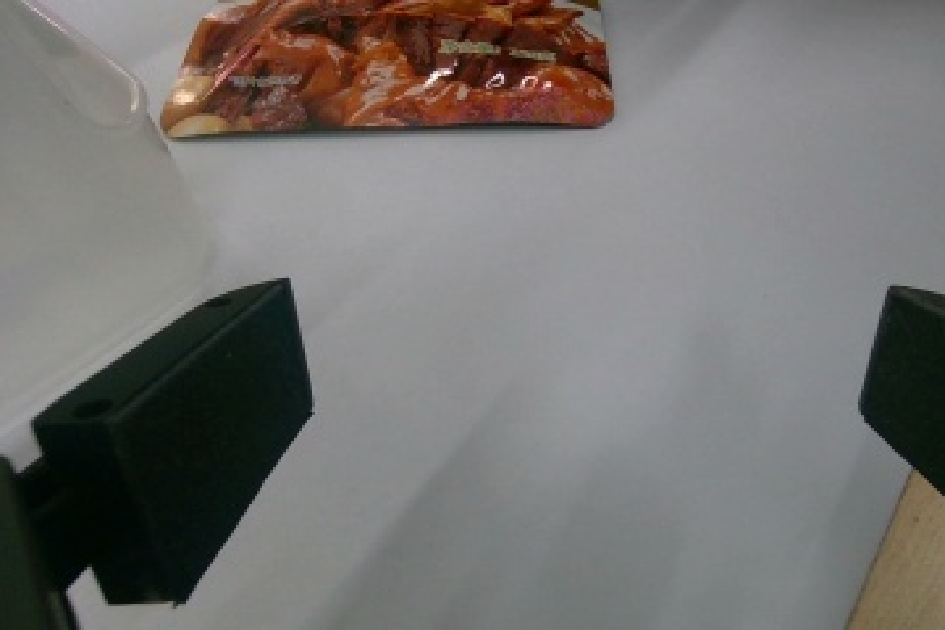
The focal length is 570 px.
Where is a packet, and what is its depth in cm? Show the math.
Position in the image: (297, 64)
Edges: (183, 68), (606, 57)
Apparent size = √((606 − 183)² + (68 − 57)²) = 423 px
Physical size ≈ 16.1 cm
Depth = focal length × physical size / apparent size = 570 × 16.1 / 423 = 21.7 cm
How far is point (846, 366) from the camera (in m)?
0.150
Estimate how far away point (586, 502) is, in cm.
13.0
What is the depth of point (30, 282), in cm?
12.4
